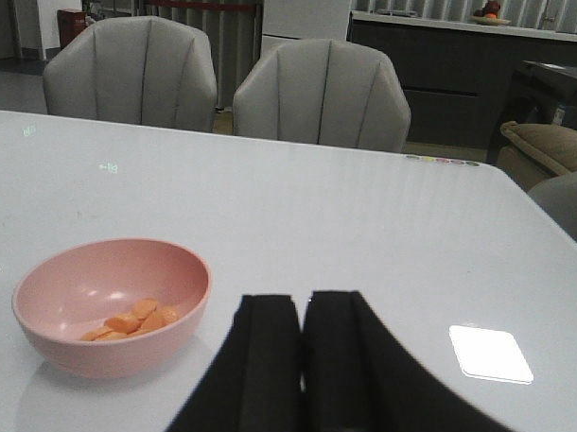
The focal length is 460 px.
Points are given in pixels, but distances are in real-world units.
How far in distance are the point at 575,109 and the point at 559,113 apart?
0.050 m

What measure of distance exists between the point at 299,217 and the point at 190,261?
0.755 ft

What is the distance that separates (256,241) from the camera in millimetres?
539

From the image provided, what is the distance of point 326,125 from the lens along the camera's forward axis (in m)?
1.264

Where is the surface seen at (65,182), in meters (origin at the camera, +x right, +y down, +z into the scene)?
(-0.303, -0.045, 0.639)

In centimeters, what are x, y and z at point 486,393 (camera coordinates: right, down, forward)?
(15.0, 13.4, 36.0)

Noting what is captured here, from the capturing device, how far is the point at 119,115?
4.302 feet

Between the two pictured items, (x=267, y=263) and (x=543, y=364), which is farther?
(x=267, y=263)

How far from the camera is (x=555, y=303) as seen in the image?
47.8 centimetres

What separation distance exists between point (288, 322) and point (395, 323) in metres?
0.344

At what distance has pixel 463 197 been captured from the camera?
711 mm

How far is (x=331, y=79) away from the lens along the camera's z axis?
1243mm

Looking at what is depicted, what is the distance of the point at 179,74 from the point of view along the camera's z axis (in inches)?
49.71

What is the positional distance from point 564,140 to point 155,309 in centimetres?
125.1

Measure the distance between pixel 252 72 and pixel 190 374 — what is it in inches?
39.11

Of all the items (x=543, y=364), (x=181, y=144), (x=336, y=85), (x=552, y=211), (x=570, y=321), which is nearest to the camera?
(x=543, y=364)

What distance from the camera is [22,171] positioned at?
0.660 meters

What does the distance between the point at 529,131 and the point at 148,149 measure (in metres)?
1.130

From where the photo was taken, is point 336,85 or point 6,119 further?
point 336,85

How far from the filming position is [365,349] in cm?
9.1

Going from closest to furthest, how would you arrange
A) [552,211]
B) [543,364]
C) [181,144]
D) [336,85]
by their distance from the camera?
[543,364] → [552,211] → [181,144] → [336,85]

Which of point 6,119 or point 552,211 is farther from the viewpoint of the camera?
point 6,119

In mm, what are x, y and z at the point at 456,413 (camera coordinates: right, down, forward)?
(25, 30, 71)
